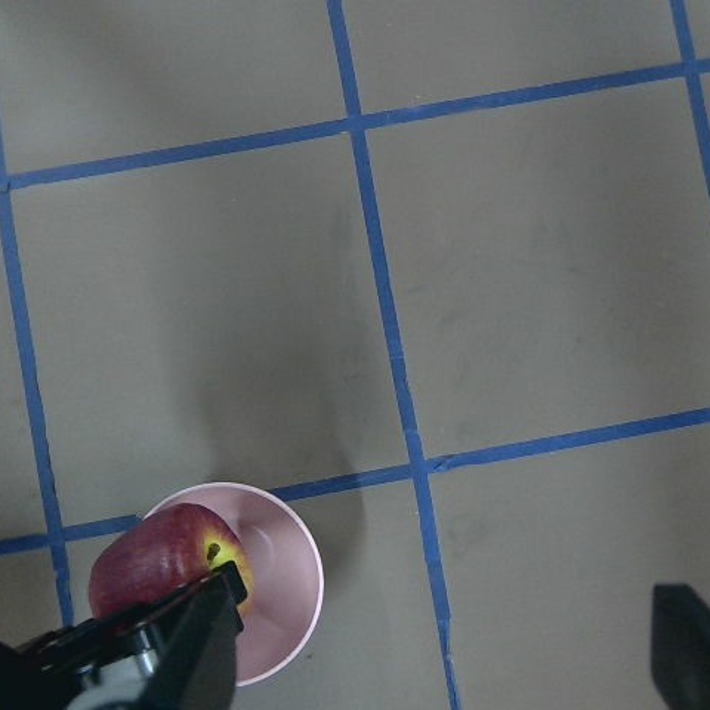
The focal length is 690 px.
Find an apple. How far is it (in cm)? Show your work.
Pixel: (156, 562)
Endpoints: (97, 561), (248, 558)
Span in pixels = sqrt((248 - 97)^2 + (561 - 558)^2) = 151 px
Physical span: about 8.1 cm
Distance = focal length * physical span / span in pixels = 690 * 8.1 / 151 = 37.0 cm
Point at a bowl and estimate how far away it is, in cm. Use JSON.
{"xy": [289, 593], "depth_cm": 44.3}
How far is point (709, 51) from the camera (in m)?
0.473
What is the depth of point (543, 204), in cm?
46.6
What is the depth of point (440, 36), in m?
0.468
